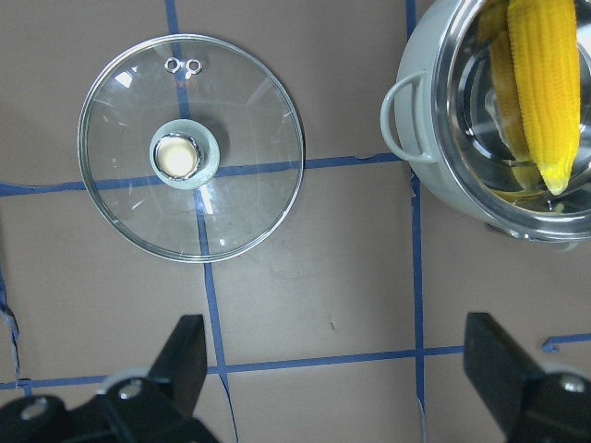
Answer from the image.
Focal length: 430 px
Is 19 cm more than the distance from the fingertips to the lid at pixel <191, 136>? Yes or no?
No.
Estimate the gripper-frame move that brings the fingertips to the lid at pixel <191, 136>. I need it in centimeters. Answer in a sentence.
In the gripper's own frame, the offset from the fingertips to the lid at pixel <191, 136> is 12.3 cm left, 6.5 cm up and 26.8 cm forward.
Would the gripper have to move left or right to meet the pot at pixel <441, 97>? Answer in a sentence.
Compared with the jaws, the pot at pixel <441, 97> is off to the right.
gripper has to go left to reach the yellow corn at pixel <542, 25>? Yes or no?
No.
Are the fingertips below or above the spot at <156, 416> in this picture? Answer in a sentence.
In the picture, the fingertips are above the spot at <156, 416>.
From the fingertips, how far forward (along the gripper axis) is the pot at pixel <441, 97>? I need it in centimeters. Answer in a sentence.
To be level with the pot at pixel <441, 97>, the gripper must still advance 19.2 cm.
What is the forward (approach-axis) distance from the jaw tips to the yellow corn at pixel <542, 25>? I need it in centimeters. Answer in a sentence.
The approach depth from the fingertips to the yellow corn at pixel <542, 25> is about 23.1 cm.
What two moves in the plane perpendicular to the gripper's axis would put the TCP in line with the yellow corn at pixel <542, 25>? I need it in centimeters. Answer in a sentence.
The sideways and vertical offset from the gripper's axis to the yellow corn at pixel <542, 25> is 17.8 cm right and 15.4 cm up.
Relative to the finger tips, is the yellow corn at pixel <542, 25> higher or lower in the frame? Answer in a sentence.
The yellow corn at pixel <542, 25> is higher in the frame.
